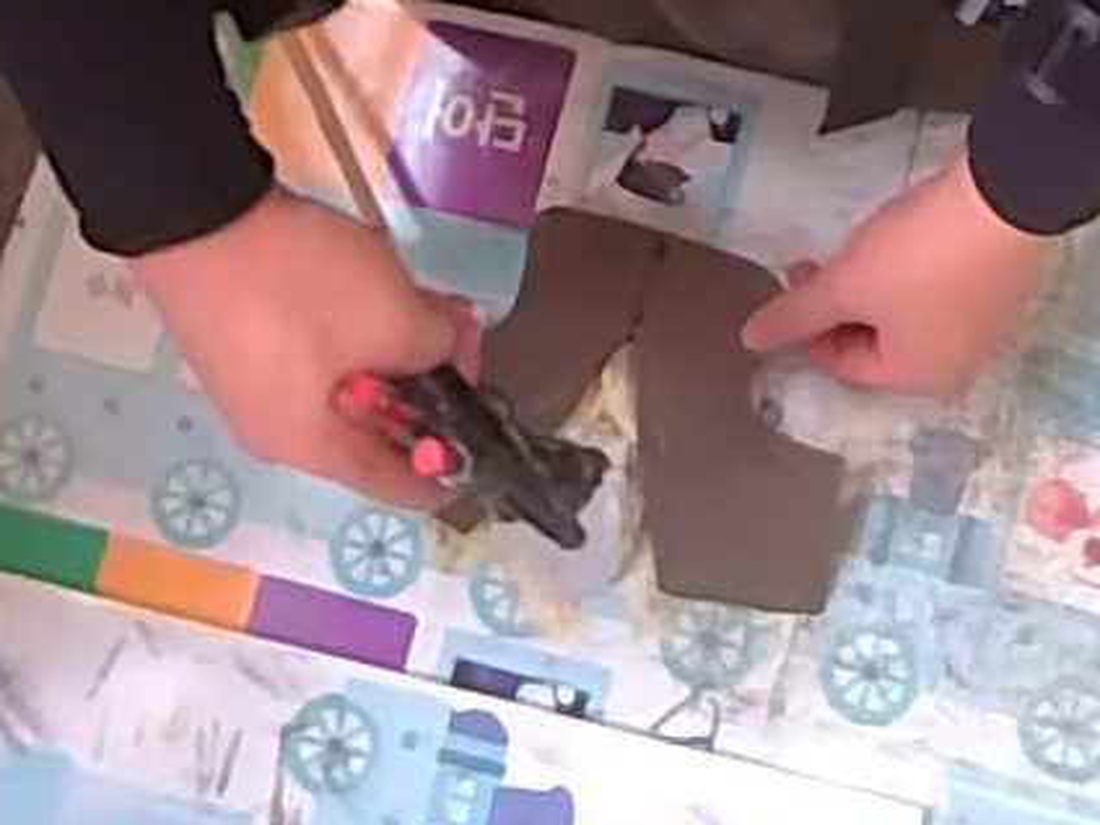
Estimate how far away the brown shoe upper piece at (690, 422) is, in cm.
65.8
